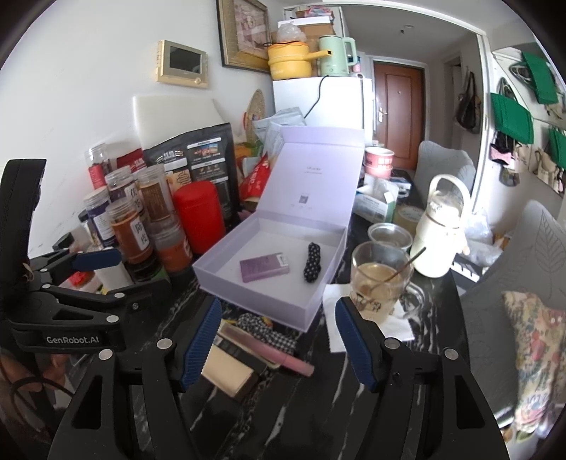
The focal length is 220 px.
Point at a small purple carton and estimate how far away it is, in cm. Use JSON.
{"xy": [264, 271], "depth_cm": 40.1}
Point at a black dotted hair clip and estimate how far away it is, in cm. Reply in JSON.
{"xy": [311, 262], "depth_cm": 39.5}
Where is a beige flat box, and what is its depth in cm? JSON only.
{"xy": [226, 375], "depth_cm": 22.1}
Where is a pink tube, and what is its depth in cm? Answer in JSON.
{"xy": [272, 352], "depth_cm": 25.2}
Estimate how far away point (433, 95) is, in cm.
210.8
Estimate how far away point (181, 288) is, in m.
0.405
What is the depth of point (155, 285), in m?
0.135
